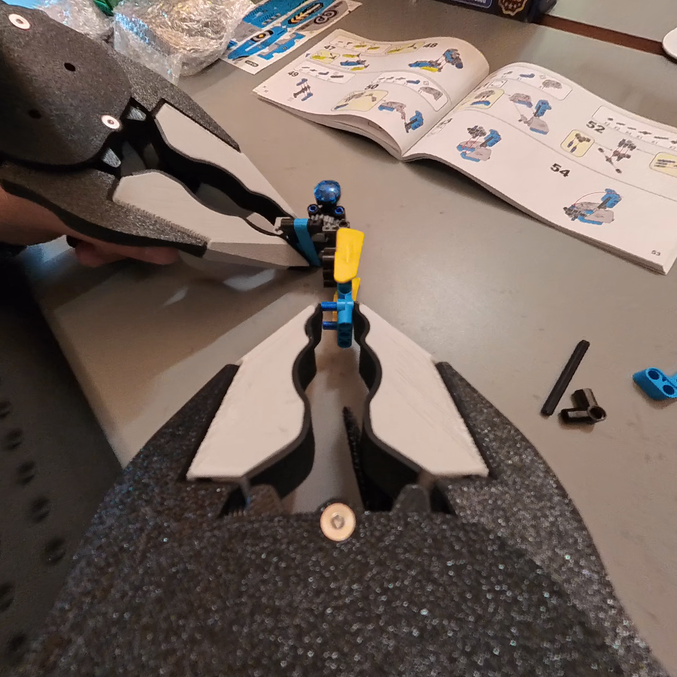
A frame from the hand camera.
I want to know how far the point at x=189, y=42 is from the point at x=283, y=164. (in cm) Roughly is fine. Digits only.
18
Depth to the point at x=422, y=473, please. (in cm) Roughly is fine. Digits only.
6
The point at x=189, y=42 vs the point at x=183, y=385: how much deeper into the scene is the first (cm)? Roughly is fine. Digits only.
11
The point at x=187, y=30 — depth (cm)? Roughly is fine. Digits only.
29
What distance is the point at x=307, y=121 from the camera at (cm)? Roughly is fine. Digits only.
27
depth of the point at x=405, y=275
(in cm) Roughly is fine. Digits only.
19
